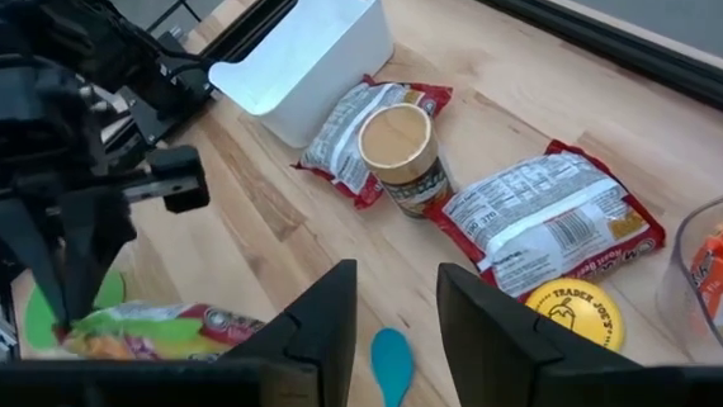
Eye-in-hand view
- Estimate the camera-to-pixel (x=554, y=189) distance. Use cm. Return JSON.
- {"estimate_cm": 31.3}
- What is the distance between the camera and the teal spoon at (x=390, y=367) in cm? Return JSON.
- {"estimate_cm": 34.2}
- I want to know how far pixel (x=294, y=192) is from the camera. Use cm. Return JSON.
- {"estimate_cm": 47.4}
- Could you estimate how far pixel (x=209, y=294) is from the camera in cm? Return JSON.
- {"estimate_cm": 45.6}
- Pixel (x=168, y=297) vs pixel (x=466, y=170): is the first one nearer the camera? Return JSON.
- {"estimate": false}
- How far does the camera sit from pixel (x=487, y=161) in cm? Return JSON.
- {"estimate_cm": 39.7}
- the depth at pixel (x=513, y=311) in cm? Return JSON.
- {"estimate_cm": 7.4}
